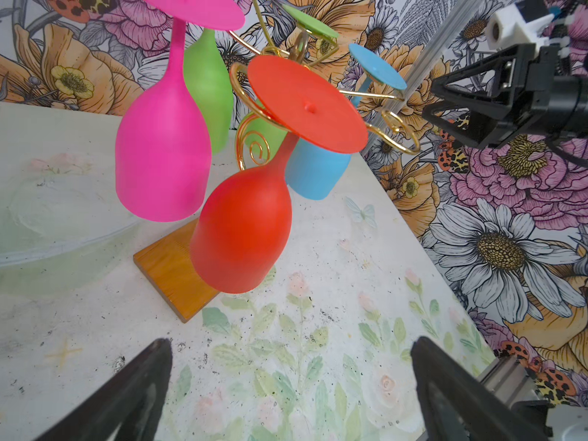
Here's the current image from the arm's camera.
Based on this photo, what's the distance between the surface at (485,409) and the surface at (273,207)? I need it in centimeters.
14.2cm
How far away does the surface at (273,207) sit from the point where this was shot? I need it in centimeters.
18.0cm
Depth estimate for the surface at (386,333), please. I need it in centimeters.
50.5cm
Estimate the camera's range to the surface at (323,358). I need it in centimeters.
42.2cm
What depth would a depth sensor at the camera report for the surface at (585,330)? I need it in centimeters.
53.5cm
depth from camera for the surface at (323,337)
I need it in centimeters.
44.3cm
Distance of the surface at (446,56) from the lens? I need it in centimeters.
70.3cm
